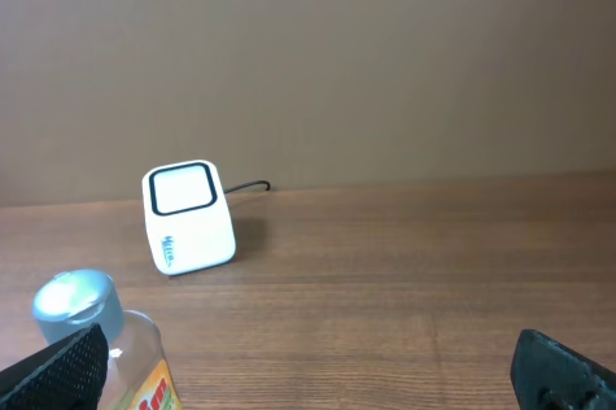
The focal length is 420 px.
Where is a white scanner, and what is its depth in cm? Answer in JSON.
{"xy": [188, 221], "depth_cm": 45.0}
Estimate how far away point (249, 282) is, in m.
0.439
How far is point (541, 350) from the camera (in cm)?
8.4
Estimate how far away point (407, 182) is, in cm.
61.6
